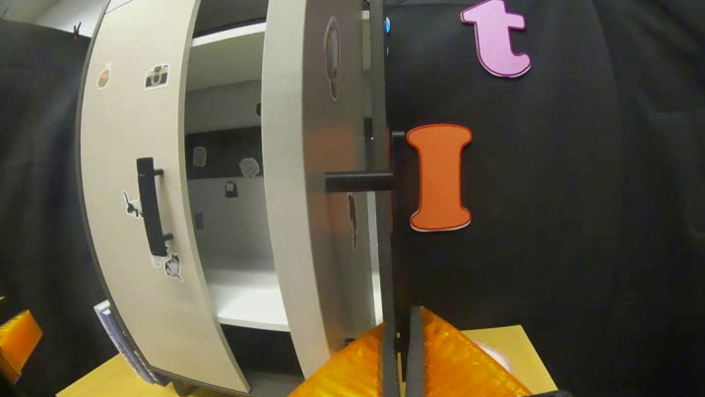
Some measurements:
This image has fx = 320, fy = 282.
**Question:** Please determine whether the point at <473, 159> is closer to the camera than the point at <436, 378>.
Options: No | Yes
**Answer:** No

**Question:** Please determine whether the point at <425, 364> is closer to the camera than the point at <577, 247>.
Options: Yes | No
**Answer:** Yes

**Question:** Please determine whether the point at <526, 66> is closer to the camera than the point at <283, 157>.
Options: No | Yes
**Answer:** No

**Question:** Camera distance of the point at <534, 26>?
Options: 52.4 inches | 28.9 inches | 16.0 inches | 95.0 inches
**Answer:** 16.0 inches

